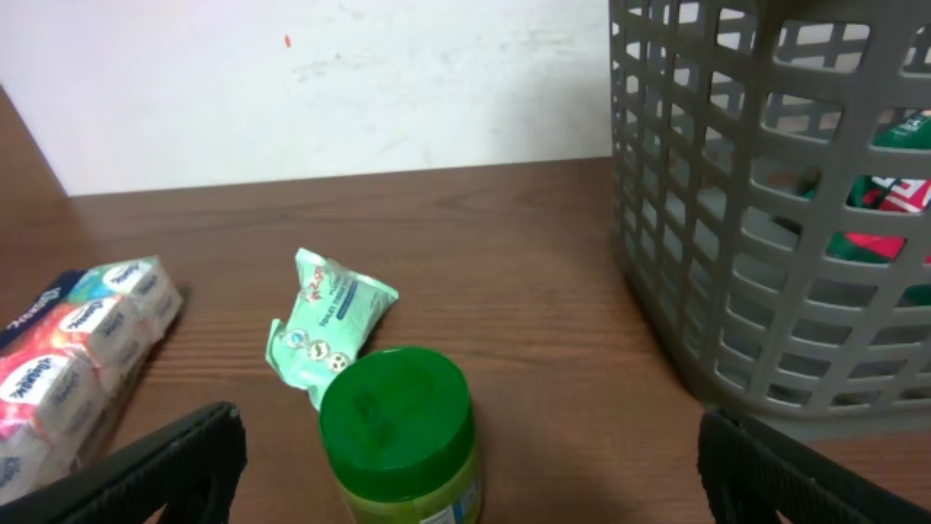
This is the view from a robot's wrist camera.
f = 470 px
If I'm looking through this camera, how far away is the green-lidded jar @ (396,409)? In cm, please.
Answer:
20.3 cm
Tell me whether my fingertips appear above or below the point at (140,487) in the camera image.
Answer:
above
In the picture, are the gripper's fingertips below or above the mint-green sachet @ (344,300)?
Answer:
below
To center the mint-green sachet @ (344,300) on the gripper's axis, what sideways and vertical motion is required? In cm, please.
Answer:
8.9 cm left; 10.1 cm down
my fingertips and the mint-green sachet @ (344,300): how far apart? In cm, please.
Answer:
25.8 cm
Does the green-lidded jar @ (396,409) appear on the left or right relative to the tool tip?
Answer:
left
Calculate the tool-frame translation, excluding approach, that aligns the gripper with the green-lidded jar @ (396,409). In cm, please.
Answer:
3.0 cm left; 7.4 cm down
